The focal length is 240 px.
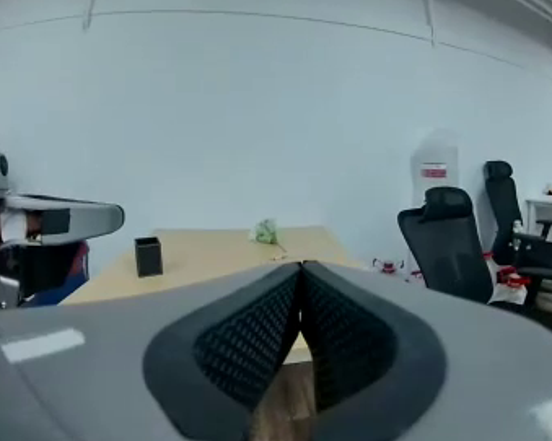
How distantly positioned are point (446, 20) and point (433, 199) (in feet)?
5.584

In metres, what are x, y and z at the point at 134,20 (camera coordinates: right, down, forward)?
(-0.996, -1.227, 1.162)

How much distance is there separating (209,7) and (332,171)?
1375 mm

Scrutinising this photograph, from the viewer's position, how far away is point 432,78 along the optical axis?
1.425 metres

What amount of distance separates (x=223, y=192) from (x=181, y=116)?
52.8 cm

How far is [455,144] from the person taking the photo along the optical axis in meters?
1.286

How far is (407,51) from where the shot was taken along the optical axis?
1360 mm

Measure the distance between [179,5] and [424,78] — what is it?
1853 mm

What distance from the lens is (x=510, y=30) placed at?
4.504 ft

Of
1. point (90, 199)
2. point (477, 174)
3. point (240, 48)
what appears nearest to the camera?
point (240, 48)

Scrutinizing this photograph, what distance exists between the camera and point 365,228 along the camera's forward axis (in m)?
1.614

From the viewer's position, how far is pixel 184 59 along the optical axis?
4.146 feet

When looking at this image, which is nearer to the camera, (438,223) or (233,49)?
(438,223)

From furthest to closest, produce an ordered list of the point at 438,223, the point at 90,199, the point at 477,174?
the point at 477,174
the point at 90,199
the point at 438,223

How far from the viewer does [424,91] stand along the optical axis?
1.443 metres

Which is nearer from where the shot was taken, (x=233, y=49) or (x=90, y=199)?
(x=233, y=49)

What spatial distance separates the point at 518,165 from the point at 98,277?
122.26 inches

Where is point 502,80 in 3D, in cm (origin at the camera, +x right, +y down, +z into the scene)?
(213.9, -116.0, 148.4)

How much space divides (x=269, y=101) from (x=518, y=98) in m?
2.474

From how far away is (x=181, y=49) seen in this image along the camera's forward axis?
1.246 meters

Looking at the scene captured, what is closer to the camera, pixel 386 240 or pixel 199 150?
pixel 199 150

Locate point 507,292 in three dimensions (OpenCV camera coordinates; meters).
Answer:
(1.217, 0.486, 1.060)

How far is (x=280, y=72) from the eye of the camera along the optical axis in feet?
4.375
